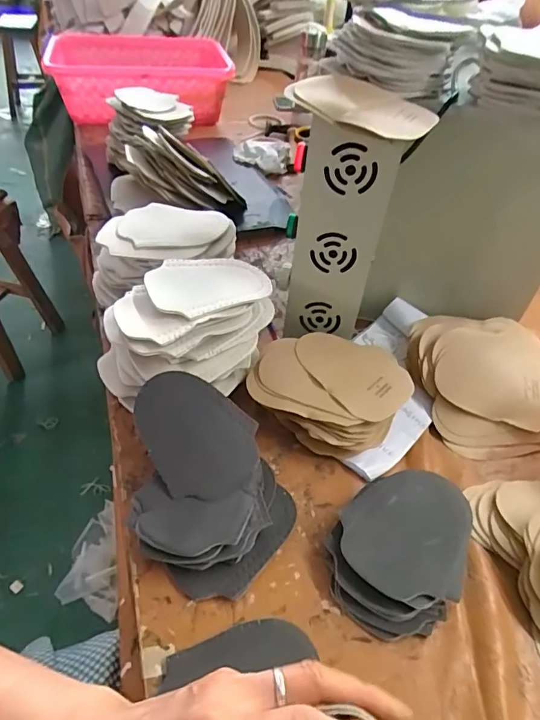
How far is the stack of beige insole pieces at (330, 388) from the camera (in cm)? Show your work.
Opposite edges: (263, 349), (389, 429)
True span ≈ 16.5 cm
Apparent span = √((389 - 263)² + (429 - 349)²) = 149 px
Focal length ≈ 470 px
Depth = focal length × true span / apparent span = 470 × 16.5 / 149 = 52.0 cm
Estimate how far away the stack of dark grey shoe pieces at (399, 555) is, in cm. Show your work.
Opposite edges: (399, 472), (399, 639)
True span ≈ 14.7 cm
Apparent span = 639 - 472 = 167 px
Depth = focal length × true span / apparent span = 470 × 14.7 / 167 = 41.4 cm
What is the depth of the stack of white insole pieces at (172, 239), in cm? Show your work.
Opposite edges: (92, 286), (235, 226)
True span ≈ 20.6 cm
Apparent span = √((235 - 92)² + (286 - 226)²) = 155 px
Depth = focal length × true span / apparent span = 470 × 20.6 / 155 = 62.5 cm
